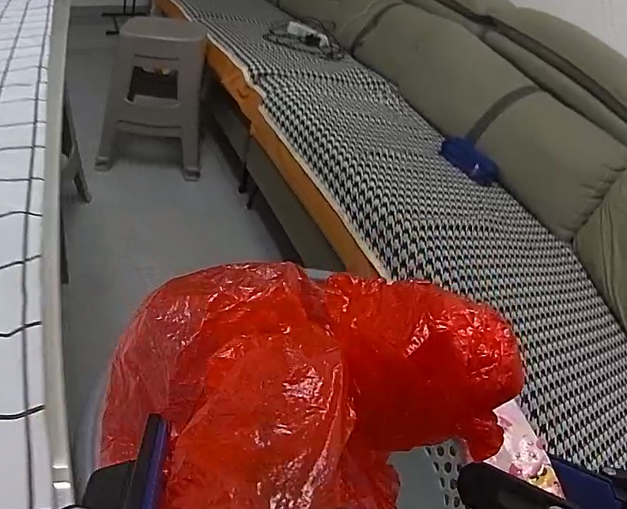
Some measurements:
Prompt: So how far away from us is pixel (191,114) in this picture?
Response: 1.57 meters.

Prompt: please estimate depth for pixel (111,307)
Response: 1.13 meters.

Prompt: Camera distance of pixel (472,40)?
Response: 1.46 meters.

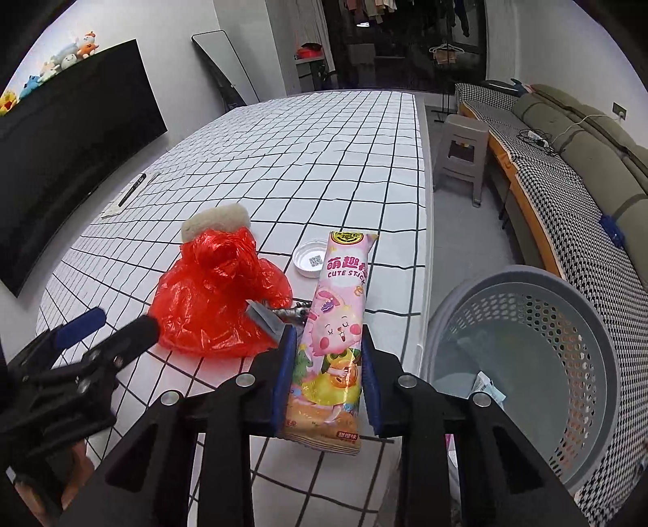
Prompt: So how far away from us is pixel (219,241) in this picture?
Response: 0.15 meters.

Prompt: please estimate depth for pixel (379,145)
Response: 0.38 meters.

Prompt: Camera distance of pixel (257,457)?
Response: 0.13 meters.

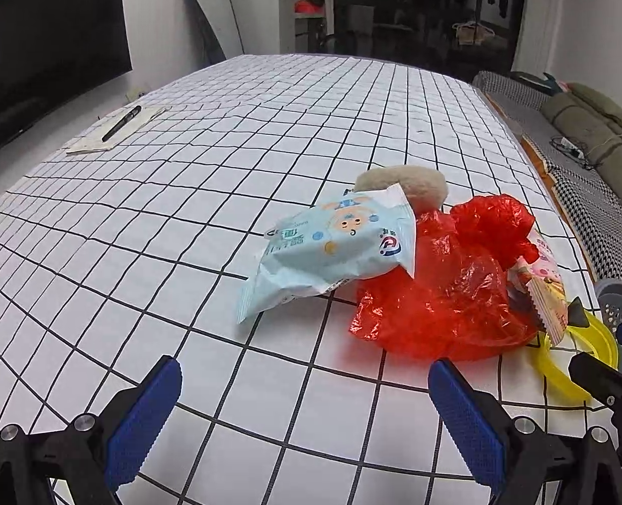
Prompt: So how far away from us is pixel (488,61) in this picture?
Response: 2.64 meters.

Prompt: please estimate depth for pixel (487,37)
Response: 2.41 meters.

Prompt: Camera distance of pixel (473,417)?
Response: 0.07 meters.

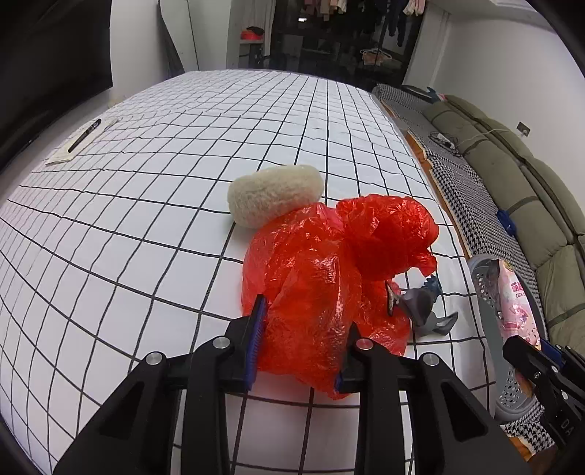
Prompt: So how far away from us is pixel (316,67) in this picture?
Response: 2.70 meters.

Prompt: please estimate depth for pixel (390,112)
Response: 1.76 meters.

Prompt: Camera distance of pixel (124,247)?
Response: 0.16 meters.

